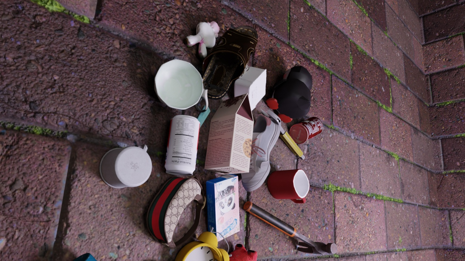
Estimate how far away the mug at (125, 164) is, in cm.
68.2
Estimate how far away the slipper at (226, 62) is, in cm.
89.2
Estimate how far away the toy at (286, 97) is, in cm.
110.1
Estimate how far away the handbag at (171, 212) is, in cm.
76.6
